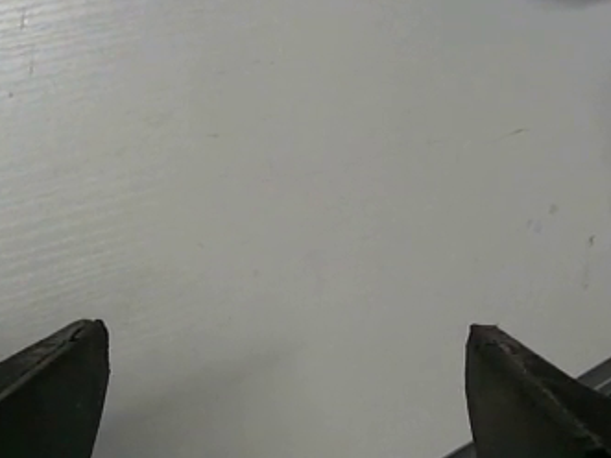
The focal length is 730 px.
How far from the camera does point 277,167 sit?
12.74 inches

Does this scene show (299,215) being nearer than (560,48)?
Yes

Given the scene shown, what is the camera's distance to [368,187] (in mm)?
348

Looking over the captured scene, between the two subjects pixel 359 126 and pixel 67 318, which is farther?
pixel 359 126

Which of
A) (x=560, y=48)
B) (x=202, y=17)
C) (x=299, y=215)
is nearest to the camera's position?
(x=202, y=17)

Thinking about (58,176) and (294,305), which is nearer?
(58,176)

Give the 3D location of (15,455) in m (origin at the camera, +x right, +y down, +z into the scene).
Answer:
(-0.042, 0.033, 0.104)

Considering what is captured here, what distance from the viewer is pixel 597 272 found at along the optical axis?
43.7 centimetres

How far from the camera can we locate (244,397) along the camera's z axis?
322 millimetres

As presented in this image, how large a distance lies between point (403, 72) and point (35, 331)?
20.5 cm

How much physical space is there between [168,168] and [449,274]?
16.1 centimetres

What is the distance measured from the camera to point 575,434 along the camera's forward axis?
86mm

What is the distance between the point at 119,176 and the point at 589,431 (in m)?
0.233

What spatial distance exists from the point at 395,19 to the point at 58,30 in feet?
0.518

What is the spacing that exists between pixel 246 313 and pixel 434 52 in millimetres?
160

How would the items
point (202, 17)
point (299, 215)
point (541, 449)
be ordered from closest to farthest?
point (541, 449) → point (202, 17) → point (299, 215)

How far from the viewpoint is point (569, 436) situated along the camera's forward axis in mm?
87

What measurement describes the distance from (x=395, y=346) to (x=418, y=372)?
2.1 centimetres

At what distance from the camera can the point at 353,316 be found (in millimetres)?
349

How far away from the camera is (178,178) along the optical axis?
301mm

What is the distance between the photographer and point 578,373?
435 millimetres

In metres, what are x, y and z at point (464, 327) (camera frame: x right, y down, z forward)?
(0.085, 0.053, 0.385)

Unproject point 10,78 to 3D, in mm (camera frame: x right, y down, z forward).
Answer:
(-108, -55, 266)
